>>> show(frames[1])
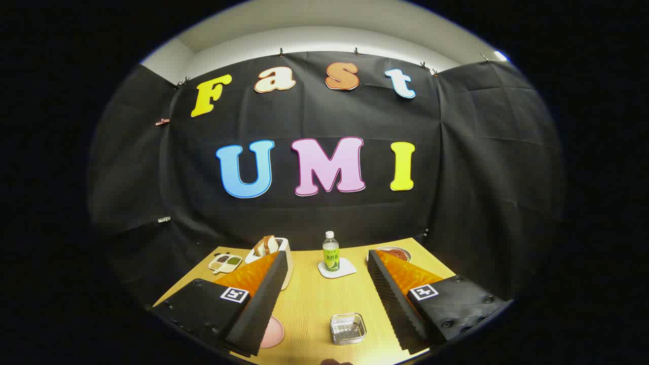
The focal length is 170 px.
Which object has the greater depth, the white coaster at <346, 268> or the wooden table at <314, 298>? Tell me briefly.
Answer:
The white coaster sits farther back.
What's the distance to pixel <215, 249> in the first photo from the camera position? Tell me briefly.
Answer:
It's 76.5 cm away.
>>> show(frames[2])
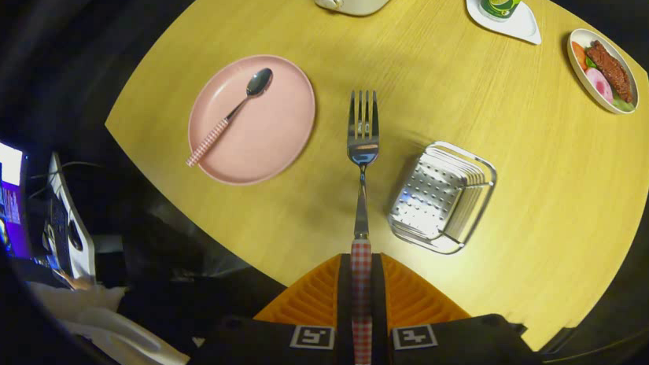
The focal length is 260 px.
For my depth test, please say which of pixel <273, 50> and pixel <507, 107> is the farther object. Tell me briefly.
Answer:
Pixel <273, 50> is deeper.
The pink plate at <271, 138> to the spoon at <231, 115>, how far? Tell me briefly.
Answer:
Around 7.4 cm.
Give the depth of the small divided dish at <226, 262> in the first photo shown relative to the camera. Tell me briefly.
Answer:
62.2 cm or so.
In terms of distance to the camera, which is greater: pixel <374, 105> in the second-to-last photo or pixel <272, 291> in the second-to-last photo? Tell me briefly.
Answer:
Looks like pixel <374, 105> in the second-to-last photo.
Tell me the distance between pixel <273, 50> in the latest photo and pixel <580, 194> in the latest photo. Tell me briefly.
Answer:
Estimated: 53.9 cm.
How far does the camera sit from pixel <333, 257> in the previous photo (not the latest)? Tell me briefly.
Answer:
Around 56.7 cm.
